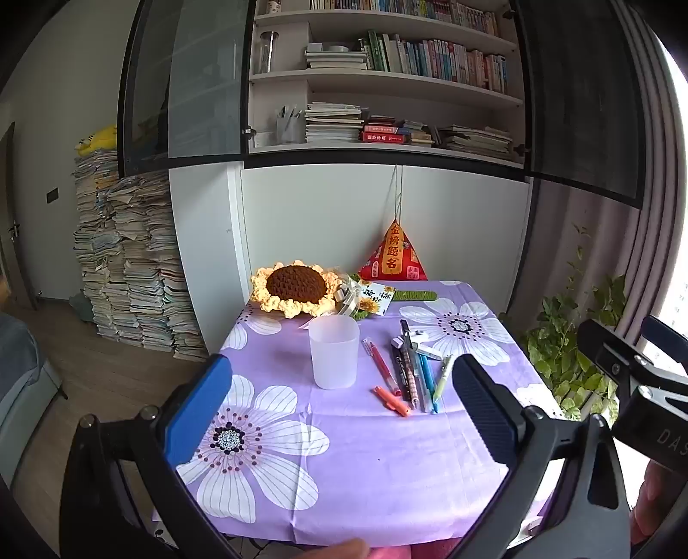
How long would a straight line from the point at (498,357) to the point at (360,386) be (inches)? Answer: That's roughly 10.7 inches.
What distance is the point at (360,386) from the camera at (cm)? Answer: 38.4 centimeters or so.
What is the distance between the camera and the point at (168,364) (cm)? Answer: The camera is 102.5 centimeters from the point at (168,364).
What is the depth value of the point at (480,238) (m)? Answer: The depth is 0.879 meters.
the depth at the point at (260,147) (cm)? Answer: That's 74.9 centimeters.
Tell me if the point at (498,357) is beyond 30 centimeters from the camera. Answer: Yes.
